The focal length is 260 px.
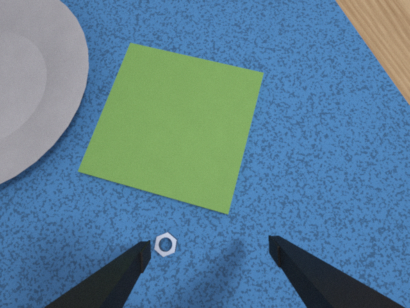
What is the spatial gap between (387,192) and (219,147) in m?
0.116

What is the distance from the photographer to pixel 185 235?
171 mm

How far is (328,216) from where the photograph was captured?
172 mm

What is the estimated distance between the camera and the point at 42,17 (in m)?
0.207

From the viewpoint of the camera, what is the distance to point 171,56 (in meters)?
0.201

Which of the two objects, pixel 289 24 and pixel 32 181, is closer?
pixel 32 181

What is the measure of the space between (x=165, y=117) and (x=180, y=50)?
0.061 meters

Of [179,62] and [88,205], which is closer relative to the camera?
[88,205]

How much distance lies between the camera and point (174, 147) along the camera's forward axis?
182 mm

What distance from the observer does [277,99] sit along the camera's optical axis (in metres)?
0.194

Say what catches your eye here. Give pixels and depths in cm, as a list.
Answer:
- tile [175,127]: 18.6 cm
- nut [159,248]: 16.5 cm

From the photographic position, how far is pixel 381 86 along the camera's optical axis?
194 mm

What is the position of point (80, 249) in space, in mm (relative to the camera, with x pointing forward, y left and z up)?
(171, 82, -62)

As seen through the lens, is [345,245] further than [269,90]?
No

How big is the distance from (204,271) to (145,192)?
0.064 m

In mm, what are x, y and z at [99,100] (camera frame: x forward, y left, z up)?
(199, 80, 41)

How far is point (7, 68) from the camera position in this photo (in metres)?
0.204

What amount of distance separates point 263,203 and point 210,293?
0.215 feet
